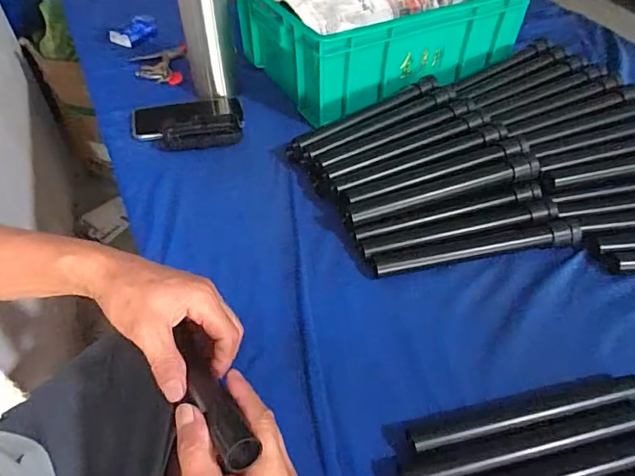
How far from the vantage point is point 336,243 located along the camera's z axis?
0.56 metres

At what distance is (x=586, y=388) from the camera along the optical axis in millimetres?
423

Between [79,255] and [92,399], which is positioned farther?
[92,399]

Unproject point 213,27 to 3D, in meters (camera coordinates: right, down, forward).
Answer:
(-0.150, -0.304, 0.685)

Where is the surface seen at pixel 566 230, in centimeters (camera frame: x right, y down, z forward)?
(29.0, -0.9, 54.1)

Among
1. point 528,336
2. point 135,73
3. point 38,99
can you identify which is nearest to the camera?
point 528,336

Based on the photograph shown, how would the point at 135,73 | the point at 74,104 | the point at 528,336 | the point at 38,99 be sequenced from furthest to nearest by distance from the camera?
1. the point at 38,99
2. the point at 74,104
3. the point at 135,73
4. the point at 528,336

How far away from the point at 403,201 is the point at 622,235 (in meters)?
0.26

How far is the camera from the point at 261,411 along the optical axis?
33.1 cm

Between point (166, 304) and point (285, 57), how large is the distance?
21.04 inches

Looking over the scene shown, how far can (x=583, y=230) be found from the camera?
0.55 metres

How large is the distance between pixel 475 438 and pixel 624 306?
0.24 meters

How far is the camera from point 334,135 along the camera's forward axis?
63.1cm

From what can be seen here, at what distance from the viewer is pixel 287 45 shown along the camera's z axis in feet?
2.29

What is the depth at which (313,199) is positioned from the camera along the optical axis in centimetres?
60.7

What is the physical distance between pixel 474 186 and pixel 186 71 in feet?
1.78

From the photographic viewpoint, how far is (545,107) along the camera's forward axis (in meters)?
0.68

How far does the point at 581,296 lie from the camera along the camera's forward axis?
1.648ft

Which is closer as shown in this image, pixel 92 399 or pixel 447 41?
pixel 92 399

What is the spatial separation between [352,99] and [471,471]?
53.3 cm

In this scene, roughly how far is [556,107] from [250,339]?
54.8 cm

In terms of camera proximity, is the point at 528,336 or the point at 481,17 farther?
the point at 481,17

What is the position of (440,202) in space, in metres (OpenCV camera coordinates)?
(0.148, -0.042, 0.561)
